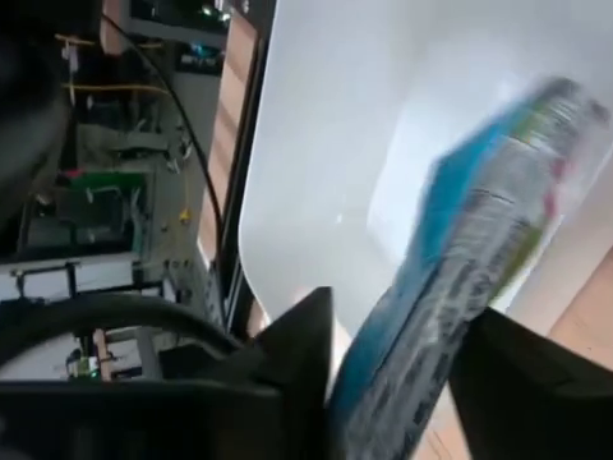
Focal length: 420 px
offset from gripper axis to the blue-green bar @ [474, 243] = 0.014 metres right and 0.027 metres up
